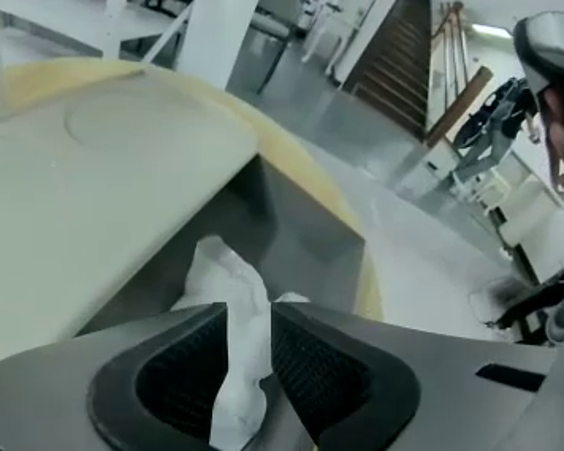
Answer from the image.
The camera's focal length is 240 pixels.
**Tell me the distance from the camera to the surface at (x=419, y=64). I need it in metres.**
3.2 meters from the camera.

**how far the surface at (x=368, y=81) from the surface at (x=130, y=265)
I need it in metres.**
They're about 3.5 meters apart.

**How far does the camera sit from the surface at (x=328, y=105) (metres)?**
Somewhere near 2.0 meters.

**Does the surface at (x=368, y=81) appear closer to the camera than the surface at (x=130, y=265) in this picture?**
No.

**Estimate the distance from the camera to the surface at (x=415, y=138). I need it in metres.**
Roughly 2.8 meters from the viewpoint.

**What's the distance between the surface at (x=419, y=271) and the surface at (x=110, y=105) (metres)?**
They're about 1.5 meters apart.

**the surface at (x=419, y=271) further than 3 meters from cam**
No.

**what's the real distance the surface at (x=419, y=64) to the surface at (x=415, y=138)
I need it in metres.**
approx 1.6 meters

